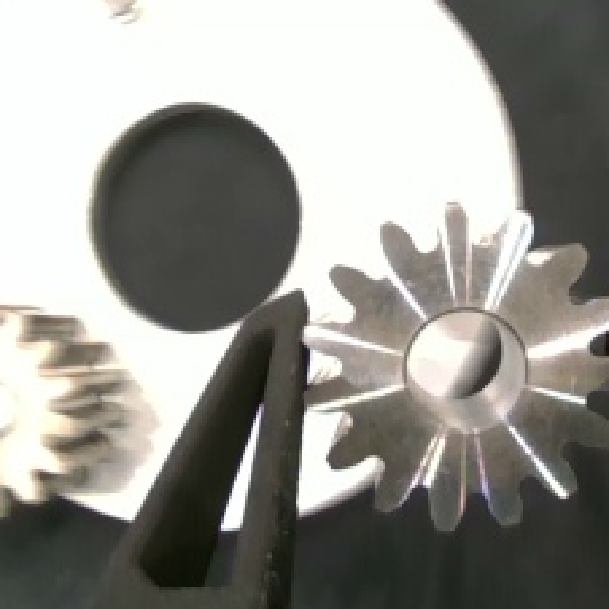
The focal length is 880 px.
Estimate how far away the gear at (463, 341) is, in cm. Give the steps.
Actual size ≈ 3.6 cm
Opposite edges: (451, 205), (476, 487)
Apparent size = √((476 - 451)² + (487 - 205)²) = 283 px
Depth = focal length · actual size / apparent size = 880 · 3.6 / 283 = 11.2 cm
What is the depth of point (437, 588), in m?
0.20
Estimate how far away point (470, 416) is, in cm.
11.1
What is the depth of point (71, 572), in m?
0.20
